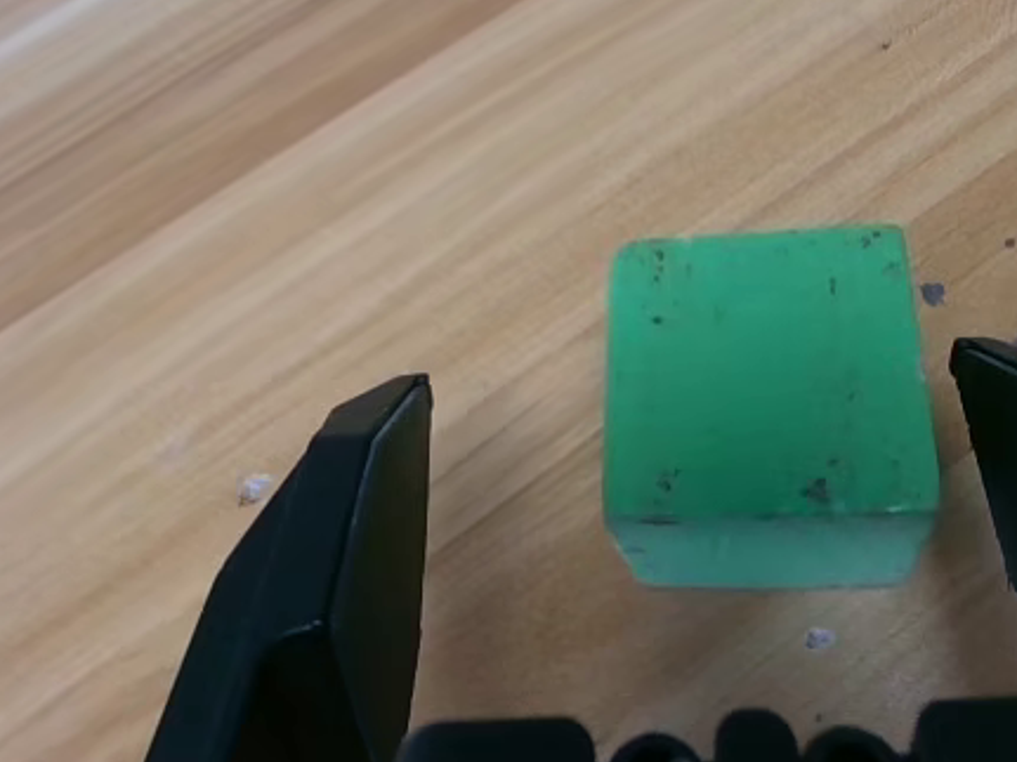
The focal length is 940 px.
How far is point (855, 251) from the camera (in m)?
0.121
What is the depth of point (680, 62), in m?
0.194
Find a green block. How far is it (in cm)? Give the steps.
Location: (772, 451)
Endpoints: (607, 406), (928, 406)
Size in pixels = 928 - 607 = 321 px
Real size ≈ 3.9 cm
Depth = focal length · real size / size in pixels = 940 · 3.9 / 321 = 11.4 cm
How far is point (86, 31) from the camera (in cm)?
23.1
